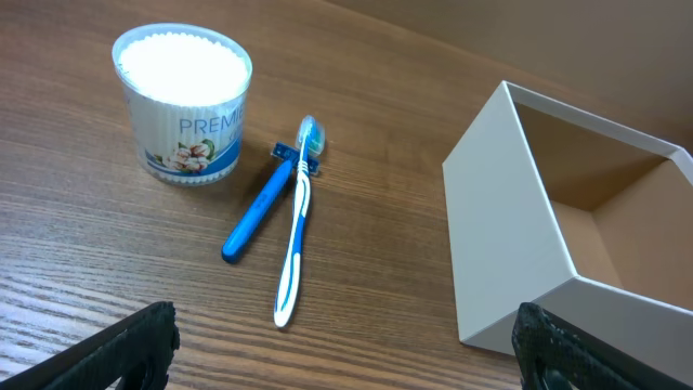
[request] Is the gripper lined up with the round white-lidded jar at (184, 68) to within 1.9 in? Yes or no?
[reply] No
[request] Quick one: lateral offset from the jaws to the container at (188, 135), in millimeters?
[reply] 100 mm to the left
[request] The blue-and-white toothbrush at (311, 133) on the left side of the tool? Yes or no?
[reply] Yes
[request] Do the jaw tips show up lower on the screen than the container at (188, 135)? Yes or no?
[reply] Yes
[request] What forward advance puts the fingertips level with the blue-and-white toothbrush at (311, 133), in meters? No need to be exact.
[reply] 0.23 m
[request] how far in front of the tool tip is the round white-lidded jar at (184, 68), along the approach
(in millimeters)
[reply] 161 mm
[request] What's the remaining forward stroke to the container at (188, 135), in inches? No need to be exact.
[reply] 6 in
